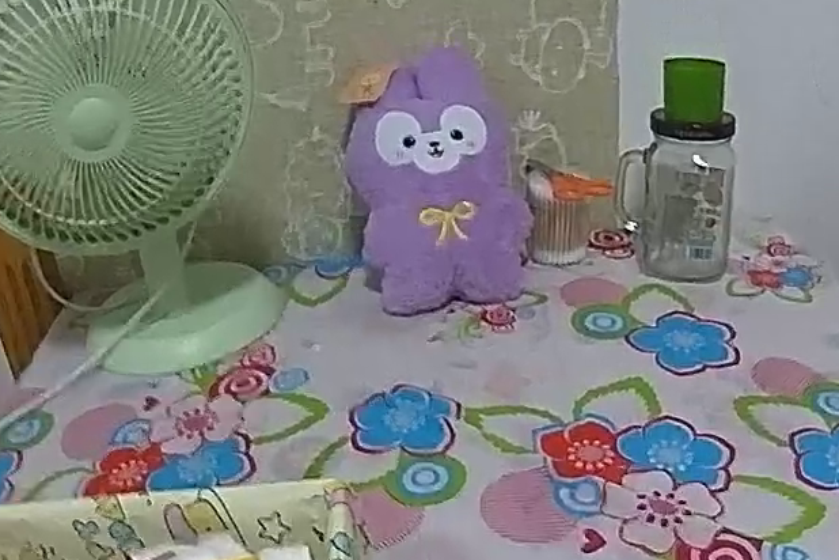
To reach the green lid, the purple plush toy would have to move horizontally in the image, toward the right.
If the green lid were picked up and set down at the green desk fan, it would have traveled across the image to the left.
